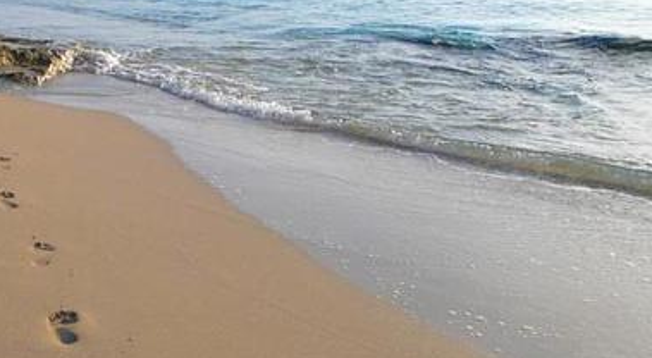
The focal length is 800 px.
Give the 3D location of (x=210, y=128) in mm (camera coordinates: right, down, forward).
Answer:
(-1137, -500, 7837)

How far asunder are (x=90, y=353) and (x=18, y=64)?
7.25 meters

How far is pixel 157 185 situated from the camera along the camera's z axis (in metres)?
5.83

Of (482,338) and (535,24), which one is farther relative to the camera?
(535,24)

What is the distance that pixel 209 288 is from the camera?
4.23m

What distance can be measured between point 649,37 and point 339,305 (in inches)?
556

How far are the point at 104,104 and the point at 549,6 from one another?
15889mm

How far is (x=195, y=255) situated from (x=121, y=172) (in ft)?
5.51

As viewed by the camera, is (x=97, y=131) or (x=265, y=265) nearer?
(x=265, y=265)

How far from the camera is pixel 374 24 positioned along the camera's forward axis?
16836mm

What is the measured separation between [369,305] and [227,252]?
0.94m

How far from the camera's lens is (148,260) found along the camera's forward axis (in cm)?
446

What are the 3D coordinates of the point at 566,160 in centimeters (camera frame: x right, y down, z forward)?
(203, -16, 724)

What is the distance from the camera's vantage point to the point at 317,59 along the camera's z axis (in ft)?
40.4

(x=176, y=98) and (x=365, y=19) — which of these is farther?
(x=365, y=19)

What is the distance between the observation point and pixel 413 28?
16499 millimetres

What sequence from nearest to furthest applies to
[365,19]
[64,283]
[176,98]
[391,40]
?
[64,283] → [176,98] → [391,40] → [365,19]

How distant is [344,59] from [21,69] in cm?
504

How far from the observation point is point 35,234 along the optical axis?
14.9ft

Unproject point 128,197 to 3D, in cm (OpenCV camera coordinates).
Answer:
(-138, 13, 547)

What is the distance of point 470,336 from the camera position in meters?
4.08

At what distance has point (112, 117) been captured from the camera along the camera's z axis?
7.83 meters

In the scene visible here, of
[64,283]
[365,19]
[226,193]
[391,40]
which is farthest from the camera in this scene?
[365,19]
